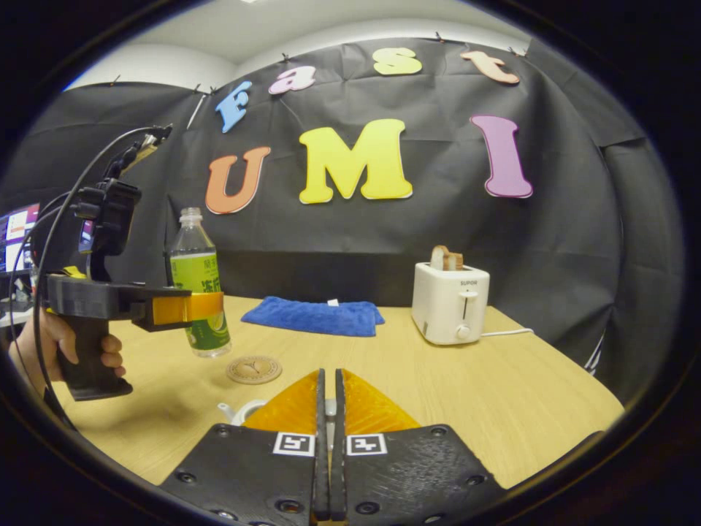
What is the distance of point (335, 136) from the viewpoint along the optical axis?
733mm

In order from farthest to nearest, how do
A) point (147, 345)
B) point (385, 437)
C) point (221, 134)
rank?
point (221, 134), point (147, 345), point (385, 437)

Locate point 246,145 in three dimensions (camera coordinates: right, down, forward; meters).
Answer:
(-0.433, -0.598, 0.868)

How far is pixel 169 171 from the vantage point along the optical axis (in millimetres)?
982

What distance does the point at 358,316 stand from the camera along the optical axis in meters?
0.612

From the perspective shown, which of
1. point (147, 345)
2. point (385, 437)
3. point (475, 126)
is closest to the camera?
point (385, 437)

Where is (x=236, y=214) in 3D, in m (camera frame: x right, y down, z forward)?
(-0.442, -0.230, 0.863)

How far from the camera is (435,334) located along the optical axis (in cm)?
43.9

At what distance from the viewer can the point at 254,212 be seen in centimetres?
83.9

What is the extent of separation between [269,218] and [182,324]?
0.699m

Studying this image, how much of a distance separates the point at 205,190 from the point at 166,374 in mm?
958

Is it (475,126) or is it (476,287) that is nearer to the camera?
(476,287)

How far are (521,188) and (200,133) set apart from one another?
1499 mm

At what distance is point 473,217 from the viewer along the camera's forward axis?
61.4cm

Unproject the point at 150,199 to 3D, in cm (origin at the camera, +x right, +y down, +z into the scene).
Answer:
(-102.5, -41.8, 89.0)

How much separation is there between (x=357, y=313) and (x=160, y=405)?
52.6 centimetres

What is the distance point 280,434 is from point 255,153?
1049 millimetres

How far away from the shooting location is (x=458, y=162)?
0.603 meters

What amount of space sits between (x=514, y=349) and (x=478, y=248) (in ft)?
1.149

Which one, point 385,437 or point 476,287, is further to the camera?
point 476,287

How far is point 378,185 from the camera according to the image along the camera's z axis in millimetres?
697

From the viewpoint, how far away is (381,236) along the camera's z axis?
2.320 ft

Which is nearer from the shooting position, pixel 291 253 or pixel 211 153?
pixel 291 253
